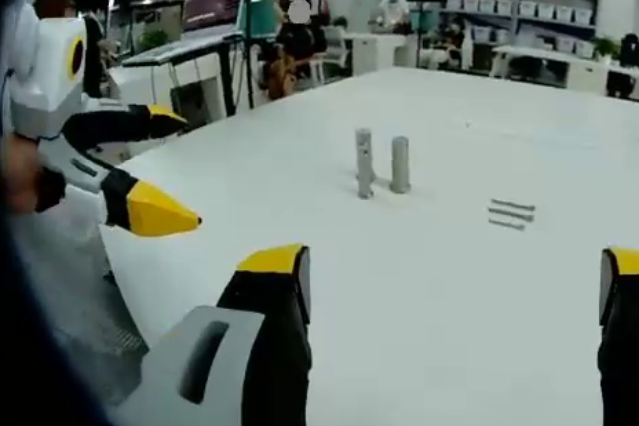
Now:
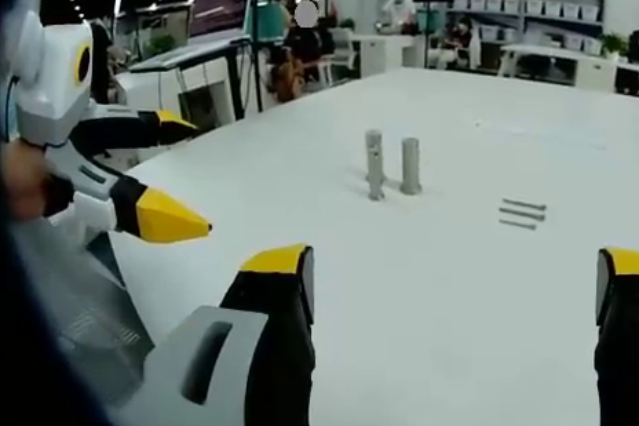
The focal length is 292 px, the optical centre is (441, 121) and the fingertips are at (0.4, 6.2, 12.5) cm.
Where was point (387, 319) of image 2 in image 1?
[378, 319]
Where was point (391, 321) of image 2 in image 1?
[383, 322]
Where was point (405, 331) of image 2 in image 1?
[396, 332]
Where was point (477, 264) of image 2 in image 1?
[466, 264]
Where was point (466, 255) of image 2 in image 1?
[455, 256]
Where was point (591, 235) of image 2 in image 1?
[583, 237]
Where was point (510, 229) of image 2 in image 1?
[500, 230]
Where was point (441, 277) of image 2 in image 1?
[431, 278]
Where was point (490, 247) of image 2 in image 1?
[480, 248]
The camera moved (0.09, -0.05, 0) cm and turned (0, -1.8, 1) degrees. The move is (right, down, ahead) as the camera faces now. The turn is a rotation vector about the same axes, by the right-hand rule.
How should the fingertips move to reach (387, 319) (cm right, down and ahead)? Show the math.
Same point in image 1: (378, 319)
Lens distortion: too large to triangulate
Estimated depth ≈ 17.2 cm
Right of the camera ≈ -3.8 cm
Down from the camera ≈ 14.2 cm
Offset = (right, down, depth) - fingertips = (-3.8, 14.2, 17.2) - (0.4, 6.2, 12.5) = (-4.2, 8.0, 4.7) cm
Would the fingertips close on that exact spot? no
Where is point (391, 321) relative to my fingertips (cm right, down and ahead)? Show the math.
Same point in image 1: (383, 322)
Lens distortion: too large to triangulate
Estimated depth ≈ 17.0 cm
Right of the camera ≈ -3.5 cm
Down from the camera ≈ 14.3 cm
Offset = (right, down, depth) - fingertips = (-3.5, 14.3, 17.0) - (0.4, 6.2, 12.5) = (-3.9, 8.1, 4.5) cm
Would the fingertips close on that exact spot? no
